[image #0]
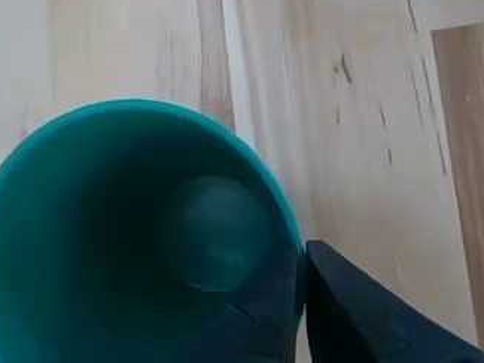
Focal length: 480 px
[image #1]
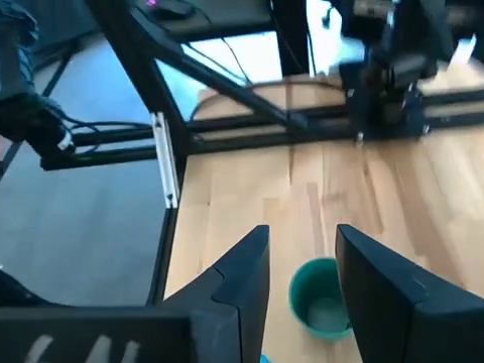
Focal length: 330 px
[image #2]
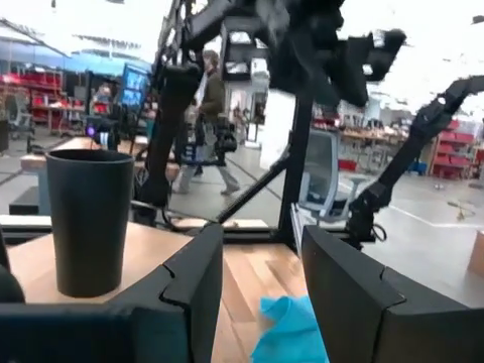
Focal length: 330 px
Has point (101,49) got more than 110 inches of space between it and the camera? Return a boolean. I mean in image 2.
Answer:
True
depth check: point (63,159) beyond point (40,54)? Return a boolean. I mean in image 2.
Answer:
False
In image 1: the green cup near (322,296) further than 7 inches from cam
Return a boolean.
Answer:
True
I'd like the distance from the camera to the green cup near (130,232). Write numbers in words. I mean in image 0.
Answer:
Six inches
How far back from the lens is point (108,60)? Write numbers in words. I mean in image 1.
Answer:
One hundred three inches
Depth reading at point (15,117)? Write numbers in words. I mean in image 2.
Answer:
One hundred ninety-eight inches
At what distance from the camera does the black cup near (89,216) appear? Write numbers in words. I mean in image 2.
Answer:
Eleven inches
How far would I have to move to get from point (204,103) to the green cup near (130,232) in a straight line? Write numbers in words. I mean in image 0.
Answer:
Four inches
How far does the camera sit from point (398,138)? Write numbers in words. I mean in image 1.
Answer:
Twenty-one inches
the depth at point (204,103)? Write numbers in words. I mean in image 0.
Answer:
Nine inches
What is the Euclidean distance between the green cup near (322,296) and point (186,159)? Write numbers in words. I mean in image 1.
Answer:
Fourteen inches
